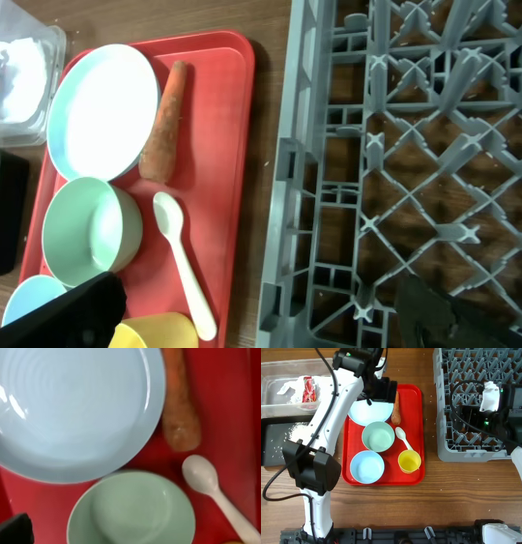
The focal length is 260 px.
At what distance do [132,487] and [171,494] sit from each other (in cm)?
4.3

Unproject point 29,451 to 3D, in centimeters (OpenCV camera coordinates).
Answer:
(-9.7, 0.5, 25.6)

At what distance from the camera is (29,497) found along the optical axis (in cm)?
27.5

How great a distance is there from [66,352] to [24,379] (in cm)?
4.6

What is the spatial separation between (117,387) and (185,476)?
0.118m

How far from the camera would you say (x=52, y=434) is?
25.7cm

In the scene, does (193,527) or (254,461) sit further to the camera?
(254,461)

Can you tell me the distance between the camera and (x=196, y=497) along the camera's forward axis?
0.947ft

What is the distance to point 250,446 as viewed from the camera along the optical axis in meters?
0.279

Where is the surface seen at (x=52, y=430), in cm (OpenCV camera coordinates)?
(-7.6, -1.6, 25.6)

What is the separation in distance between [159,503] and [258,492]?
12.0cm

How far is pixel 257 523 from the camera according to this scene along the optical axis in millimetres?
305

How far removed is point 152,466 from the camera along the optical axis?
10.83 inches

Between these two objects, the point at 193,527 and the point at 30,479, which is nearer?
the point at 193,527

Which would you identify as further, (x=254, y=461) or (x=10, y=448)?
(x=254, y=461)

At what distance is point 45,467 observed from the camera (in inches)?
10.13

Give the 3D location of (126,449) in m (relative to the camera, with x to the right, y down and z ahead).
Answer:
(-0.003, 0.004, 0.252)

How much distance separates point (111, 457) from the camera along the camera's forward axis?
256 mm

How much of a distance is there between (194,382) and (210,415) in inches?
1.53

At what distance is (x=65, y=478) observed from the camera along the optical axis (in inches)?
10.00
